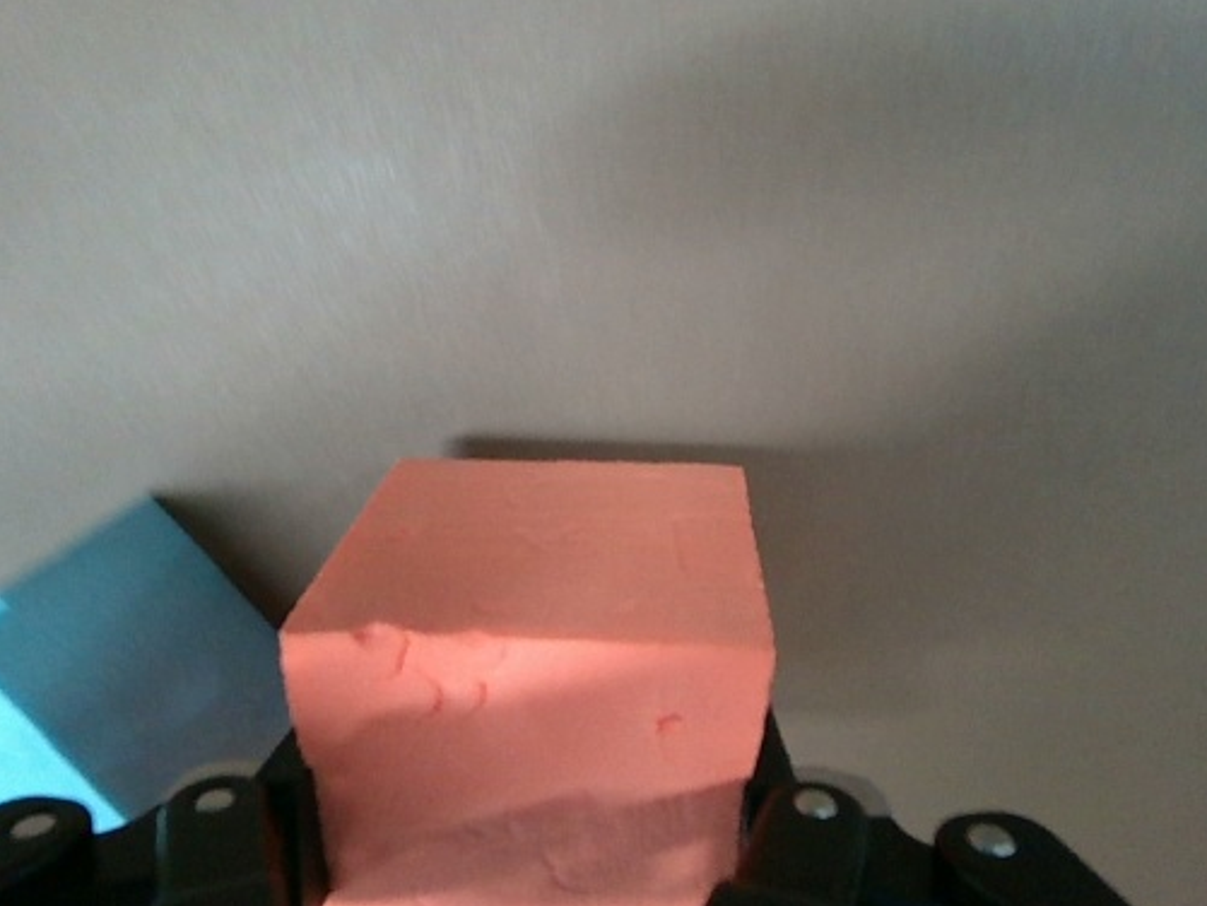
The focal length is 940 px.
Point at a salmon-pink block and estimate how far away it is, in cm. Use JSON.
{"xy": [531, 646], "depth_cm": 11.4}
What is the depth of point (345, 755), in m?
0.121
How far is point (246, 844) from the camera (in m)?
0.106
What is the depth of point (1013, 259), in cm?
16.7
